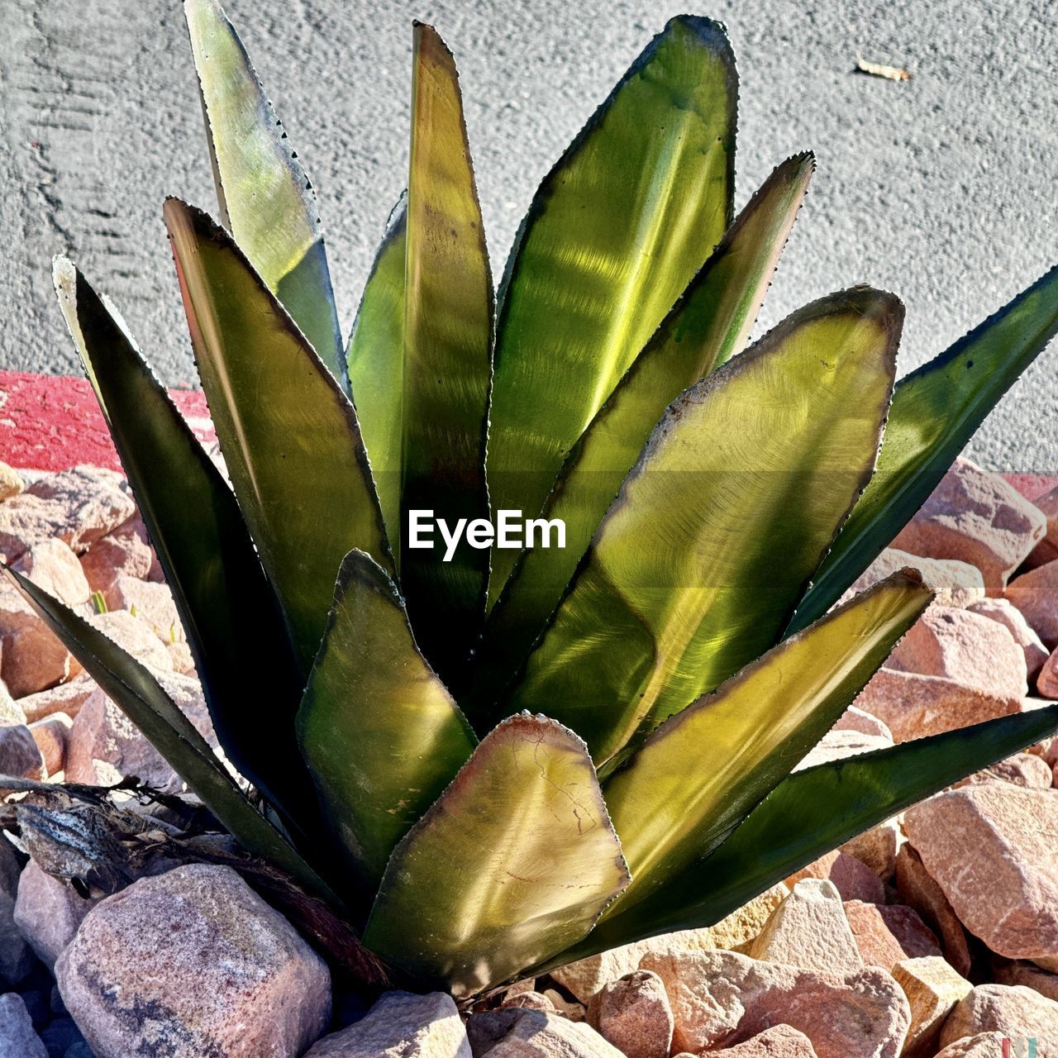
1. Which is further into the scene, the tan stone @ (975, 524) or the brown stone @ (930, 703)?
The tan stone, it's more distant.
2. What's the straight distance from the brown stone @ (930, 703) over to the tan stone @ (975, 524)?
Around 373mm, point to point.
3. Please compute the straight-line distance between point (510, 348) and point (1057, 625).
Around 833mm.
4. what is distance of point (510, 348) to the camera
About 937mm from the camera.
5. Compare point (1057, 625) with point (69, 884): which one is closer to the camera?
Point (69, 884) is closer to the camera.
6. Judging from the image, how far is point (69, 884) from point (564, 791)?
291mm
